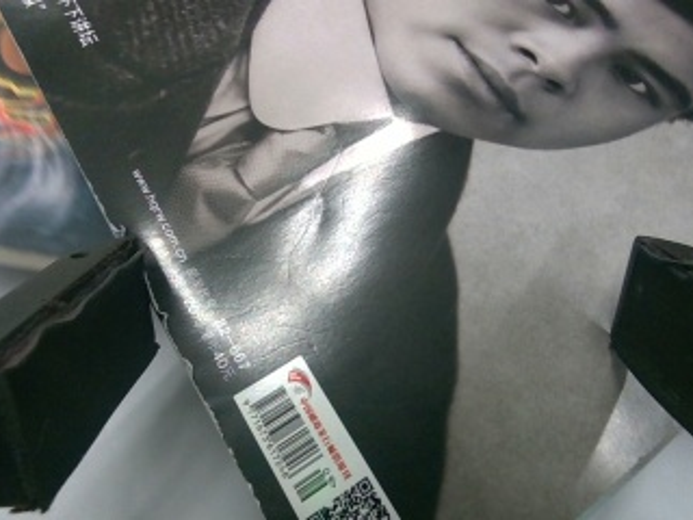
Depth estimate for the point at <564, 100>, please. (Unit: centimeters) It's about 11 centimeters away.
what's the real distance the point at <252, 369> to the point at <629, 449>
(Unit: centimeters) ~7 centimeters
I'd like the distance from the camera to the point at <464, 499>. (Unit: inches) About 3 inches from the camera.
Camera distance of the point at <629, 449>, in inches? I'd say 3 inches.
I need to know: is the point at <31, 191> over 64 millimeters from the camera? yes
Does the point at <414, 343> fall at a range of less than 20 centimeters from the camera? yes
